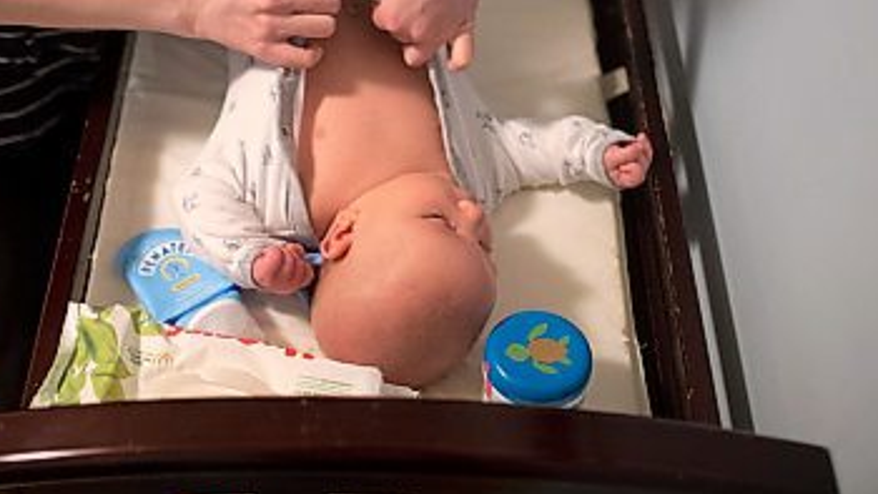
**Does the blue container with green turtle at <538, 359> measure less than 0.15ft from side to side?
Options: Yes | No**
No

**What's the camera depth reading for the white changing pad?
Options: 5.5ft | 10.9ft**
5.5ft

